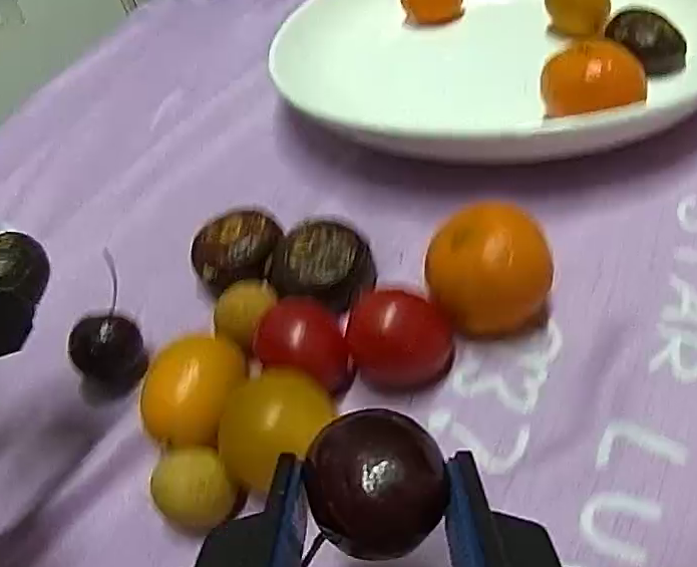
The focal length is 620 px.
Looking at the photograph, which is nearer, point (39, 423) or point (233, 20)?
point (39, 423)

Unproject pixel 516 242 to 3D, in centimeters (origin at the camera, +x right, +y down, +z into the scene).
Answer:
(4.9, -1.2, 17.5)

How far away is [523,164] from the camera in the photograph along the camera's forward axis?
248 mm

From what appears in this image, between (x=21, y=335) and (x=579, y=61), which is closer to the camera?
(x=21, y=335)

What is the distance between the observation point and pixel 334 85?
318 millimetres

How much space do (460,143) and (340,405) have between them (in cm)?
10.6

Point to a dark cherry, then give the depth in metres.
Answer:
(105,349), 0.217 metres

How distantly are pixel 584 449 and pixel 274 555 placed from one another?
106 millimetres

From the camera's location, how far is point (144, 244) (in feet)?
0.923

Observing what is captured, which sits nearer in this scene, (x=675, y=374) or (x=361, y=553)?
(x=361, y=553)

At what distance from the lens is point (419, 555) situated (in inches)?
5.94

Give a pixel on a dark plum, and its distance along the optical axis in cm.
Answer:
[374, 483], 10.5 cm

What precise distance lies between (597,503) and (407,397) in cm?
6.7

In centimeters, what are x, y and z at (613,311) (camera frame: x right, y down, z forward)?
(8.5, 0.8, 18.7)

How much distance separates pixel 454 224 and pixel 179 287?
12.6 cm

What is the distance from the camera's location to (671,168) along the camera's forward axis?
225 mm

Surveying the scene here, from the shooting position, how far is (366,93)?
0.311 m

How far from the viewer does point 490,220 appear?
0.181 meters

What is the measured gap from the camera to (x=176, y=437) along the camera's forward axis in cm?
17.7
